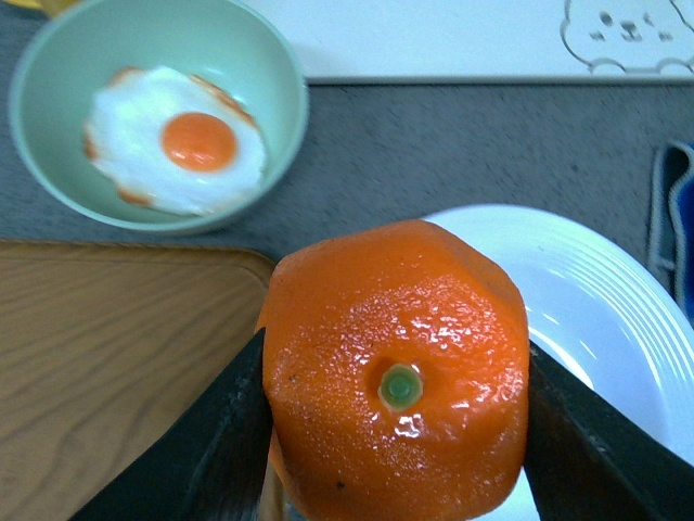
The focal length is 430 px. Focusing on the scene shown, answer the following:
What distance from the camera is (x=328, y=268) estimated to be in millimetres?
91

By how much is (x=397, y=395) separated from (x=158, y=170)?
19.6 cm

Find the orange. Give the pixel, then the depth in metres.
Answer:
(395, 369), 0.080 metres

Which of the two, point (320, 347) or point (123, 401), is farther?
point (123, 401)

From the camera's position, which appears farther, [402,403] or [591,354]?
[591,354]

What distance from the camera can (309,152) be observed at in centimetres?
27.1

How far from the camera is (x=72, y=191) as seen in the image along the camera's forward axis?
197 millimetres

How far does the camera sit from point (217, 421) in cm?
6.9

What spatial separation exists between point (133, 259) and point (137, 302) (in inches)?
0.92

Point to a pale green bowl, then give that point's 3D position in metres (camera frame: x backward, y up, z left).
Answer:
(54, 109), at (-0.213, 0.079, 0.145)

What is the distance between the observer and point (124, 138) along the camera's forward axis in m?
0.228

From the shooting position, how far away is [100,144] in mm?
225

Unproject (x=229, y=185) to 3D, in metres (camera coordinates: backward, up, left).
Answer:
(-0.231, 0.044, 0.062)

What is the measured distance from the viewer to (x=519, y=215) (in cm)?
23.9

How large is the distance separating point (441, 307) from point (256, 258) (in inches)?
6.67

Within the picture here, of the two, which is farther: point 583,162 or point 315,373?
point 583,162

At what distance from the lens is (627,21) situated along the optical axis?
13.09 inches

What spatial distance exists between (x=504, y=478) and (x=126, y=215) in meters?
0.192

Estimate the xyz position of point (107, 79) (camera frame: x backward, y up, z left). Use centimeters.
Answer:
(-23.6, 10.3, 13.1)
